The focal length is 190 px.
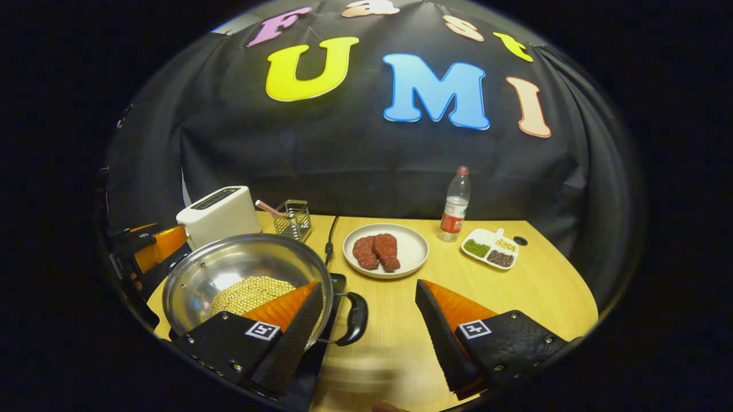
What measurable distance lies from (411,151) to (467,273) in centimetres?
42.1

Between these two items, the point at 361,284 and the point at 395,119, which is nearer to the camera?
the point at 361,284

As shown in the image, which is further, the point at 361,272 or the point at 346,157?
the point at 346,157

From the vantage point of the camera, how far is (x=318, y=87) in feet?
1.408

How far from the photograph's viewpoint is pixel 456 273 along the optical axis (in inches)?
14.18

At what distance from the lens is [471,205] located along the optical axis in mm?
571

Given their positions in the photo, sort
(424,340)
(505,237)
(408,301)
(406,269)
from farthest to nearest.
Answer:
(505,237), (406,269), (408,301), (424,340)

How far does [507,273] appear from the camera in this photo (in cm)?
32.6

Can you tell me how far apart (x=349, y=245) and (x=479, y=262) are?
33.0 centimetres

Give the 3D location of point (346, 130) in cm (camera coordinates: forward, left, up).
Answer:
(51.2, 6.5, 27.9)

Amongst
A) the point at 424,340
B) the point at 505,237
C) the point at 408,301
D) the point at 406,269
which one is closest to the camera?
the point at 424,340

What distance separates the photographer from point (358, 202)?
24.14 inches

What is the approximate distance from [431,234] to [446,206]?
0.354 feet

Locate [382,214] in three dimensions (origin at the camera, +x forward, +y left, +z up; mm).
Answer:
(626, -50, -14)

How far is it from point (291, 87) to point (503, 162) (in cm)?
76.7

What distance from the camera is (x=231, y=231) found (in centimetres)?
34.9

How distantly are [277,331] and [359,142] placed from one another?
1.822 ft

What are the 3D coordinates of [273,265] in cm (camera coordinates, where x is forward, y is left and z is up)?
(26.4, 15.7, -10.3)

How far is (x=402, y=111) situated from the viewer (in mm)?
473

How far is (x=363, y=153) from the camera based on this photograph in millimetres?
541

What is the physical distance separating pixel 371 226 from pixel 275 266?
29.3 cm

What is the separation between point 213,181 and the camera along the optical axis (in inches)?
22.25

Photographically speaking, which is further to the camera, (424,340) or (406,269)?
(406,269)
